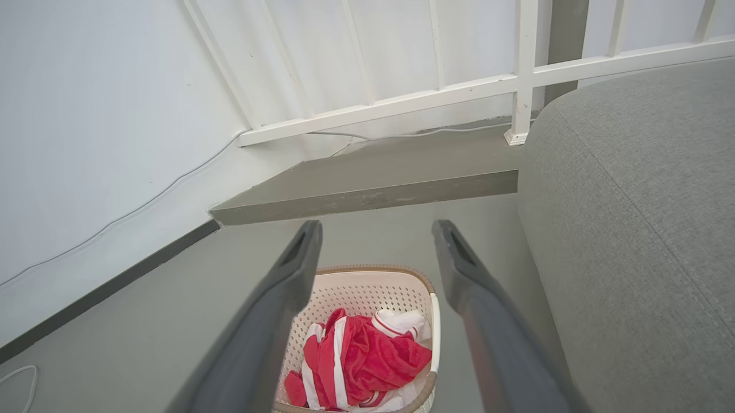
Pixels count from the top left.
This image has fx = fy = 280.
Comparing the spot at 308,132 with the spot at 309,347, the nearer to the camera is the spot at 309,347.
Depth-wise, of the spot at 162,152 and the spot at 634,63, the nearer is the spot at 634,63.
In camera coordinates, the spot at 213,257 has a depth of 86.0 centimetres.
The direct distance between the spot at 308,132 and the spot at 162,152 works out to 42.4 centimetres.
A straight line from the spot at 365,125 to the spot at 309,347 would be 74.7 centimetres long.
The spot at 657,252 is at a depth of 21.3 centimetres.
From the viewpoint of this photo, the spot at 365,125 is 100.6 centimetres away.
